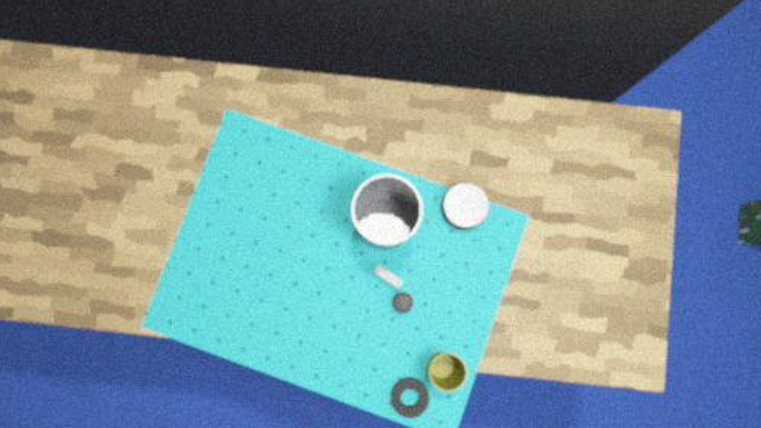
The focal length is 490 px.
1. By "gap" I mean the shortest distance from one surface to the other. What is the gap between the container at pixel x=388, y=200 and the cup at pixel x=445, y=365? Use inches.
7.7 inches.
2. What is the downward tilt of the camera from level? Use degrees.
81°.
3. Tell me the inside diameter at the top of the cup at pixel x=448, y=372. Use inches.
2.3 inches.
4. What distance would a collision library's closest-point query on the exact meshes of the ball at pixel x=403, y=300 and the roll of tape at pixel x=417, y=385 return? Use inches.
4.5 inches.
